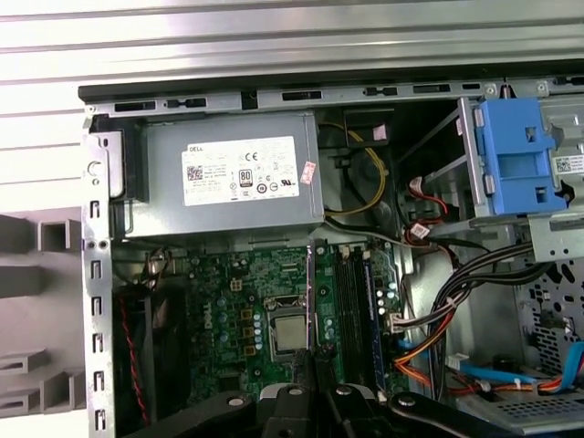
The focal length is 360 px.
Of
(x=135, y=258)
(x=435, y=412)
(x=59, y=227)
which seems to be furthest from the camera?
(x=59, y=227)

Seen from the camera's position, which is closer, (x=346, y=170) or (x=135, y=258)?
(x=135, y=258)

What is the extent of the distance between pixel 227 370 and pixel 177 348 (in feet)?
0.295

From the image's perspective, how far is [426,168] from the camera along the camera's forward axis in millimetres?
337

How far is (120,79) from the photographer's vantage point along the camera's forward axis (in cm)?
41.3

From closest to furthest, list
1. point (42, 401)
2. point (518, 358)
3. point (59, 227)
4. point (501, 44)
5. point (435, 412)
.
point (435, 412) → point (42, 401) → point (59, 227) → point (518, 358) → point (501, 44)

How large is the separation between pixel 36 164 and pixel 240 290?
268mm

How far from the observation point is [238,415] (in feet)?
0.295

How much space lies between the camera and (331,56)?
16.91 inches

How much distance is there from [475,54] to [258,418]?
491 millimetres

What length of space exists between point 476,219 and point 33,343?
433 millimetres

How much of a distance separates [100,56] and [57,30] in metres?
0.060

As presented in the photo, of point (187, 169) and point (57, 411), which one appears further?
point (57, 411)

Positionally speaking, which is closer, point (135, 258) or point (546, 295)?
point (135, 258)

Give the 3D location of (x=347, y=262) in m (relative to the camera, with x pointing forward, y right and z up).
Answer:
(0.380, 0.059, -0.040)

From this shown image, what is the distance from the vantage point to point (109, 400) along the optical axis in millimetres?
212

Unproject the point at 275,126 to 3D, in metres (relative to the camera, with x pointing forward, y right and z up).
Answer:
(0.252, -0.011, 0.068)

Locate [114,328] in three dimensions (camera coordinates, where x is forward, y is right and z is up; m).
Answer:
(0.222, -0.109, -0.065)

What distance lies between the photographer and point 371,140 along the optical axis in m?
0.263

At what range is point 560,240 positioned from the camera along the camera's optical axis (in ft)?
0.812

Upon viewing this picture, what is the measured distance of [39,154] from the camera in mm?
399

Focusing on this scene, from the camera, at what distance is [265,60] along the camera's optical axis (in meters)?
0.424

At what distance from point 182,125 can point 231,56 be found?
216 millimetres
